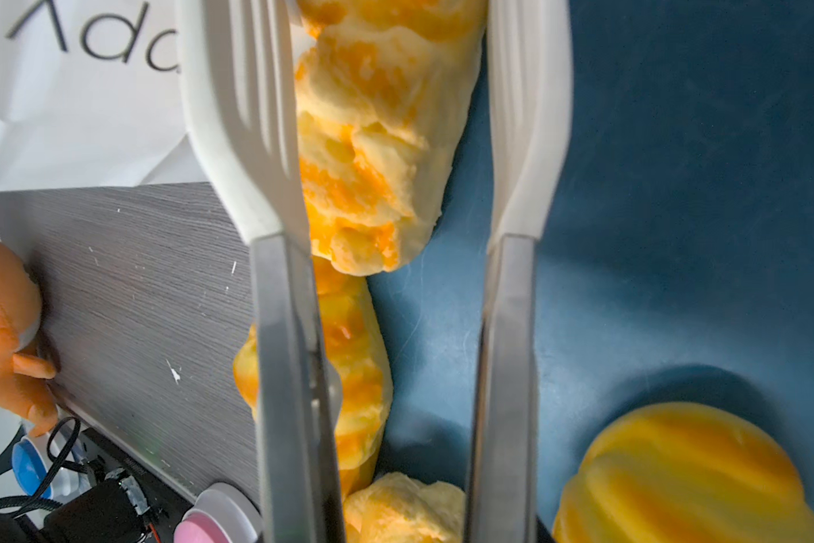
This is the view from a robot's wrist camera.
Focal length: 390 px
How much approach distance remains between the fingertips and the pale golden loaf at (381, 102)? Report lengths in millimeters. 64 millimeters
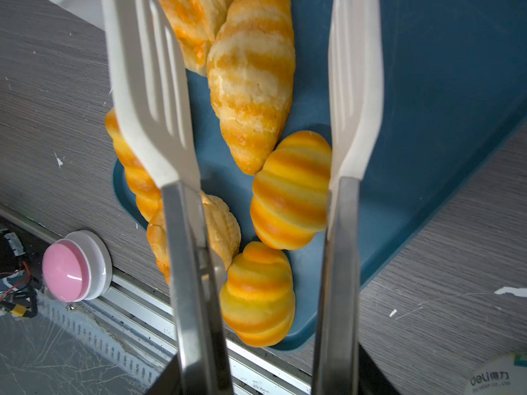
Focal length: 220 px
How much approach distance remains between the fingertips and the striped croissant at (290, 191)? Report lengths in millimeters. 73 millimeters
